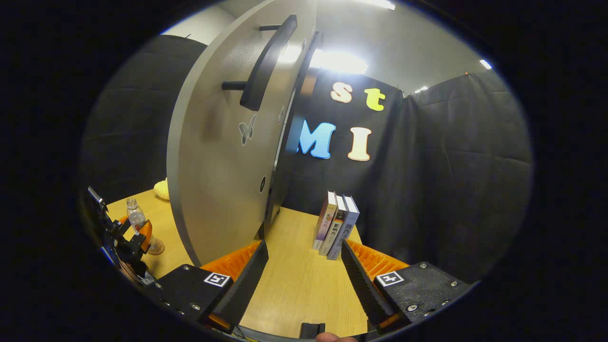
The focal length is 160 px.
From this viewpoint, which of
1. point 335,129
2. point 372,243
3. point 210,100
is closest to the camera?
point 210,100

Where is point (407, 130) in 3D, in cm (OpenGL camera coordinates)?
(71.8, 34.8, -84.9)

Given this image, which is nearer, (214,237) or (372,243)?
(214,237)

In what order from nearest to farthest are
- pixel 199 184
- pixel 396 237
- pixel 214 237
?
pixel 199 184 → pixel 214 237 → pixel 396 237

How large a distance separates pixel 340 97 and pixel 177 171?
47.85 inches

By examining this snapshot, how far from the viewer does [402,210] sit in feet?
2.409

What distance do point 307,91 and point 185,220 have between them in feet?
1.915

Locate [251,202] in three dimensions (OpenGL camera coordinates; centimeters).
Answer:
(-10.6, -6.3, -28.8)

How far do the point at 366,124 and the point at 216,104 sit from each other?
1115 mm

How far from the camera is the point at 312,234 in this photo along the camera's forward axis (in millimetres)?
631

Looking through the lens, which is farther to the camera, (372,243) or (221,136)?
(372,243)

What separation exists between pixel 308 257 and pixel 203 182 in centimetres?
51.0

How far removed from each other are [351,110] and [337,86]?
28.0 centimetres

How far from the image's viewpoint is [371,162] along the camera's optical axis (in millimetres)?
988

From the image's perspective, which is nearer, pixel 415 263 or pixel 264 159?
pixel 264 159

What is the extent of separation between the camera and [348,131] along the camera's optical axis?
101.0cm

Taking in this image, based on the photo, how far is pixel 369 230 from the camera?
88.7 cm

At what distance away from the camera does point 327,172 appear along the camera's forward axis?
3.289 ft

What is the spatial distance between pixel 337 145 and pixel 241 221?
89.6 cm

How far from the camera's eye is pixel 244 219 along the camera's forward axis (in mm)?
259

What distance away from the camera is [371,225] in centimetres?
88.6

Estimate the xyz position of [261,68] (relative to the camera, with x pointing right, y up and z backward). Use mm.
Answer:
(-31, 88, -82)

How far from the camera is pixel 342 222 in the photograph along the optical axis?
1.486 ft
